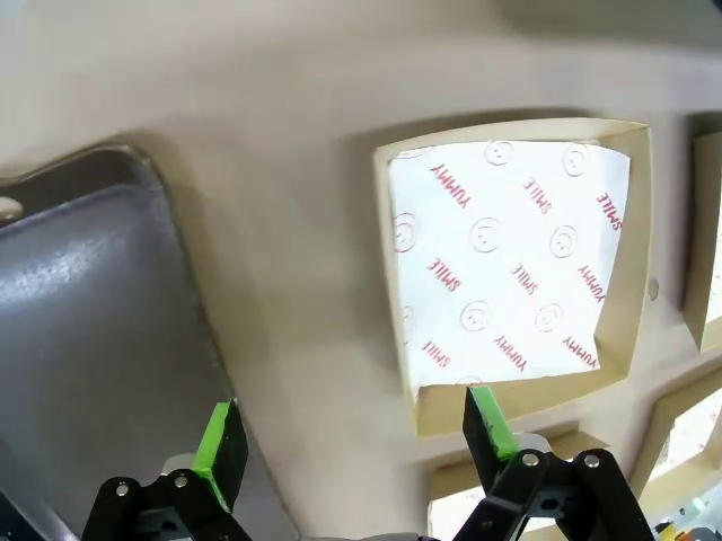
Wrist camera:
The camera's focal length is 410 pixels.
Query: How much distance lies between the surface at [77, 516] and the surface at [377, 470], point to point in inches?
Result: approx. 11.2 inches
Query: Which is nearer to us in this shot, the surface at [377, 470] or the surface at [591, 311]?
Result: the surface at [591, 311]
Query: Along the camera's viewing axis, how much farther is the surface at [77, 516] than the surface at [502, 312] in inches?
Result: approx. 2.0 inches
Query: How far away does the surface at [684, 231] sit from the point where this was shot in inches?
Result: approx. 7.8 inches
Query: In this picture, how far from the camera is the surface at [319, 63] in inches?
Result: approx. 6.3 inches
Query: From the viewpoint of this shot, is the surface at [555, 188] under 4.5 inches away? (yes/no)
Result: no
